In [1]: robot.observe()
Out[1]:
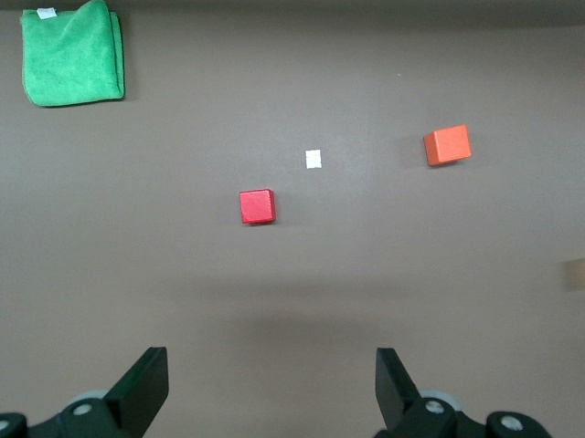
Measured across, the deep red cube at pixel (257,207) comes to 2 inches.
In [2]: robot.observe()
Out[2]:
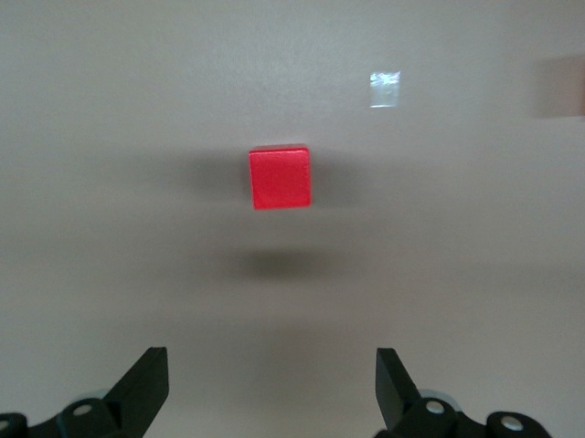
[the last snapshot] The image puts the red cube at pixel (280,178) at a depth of 12 inches.
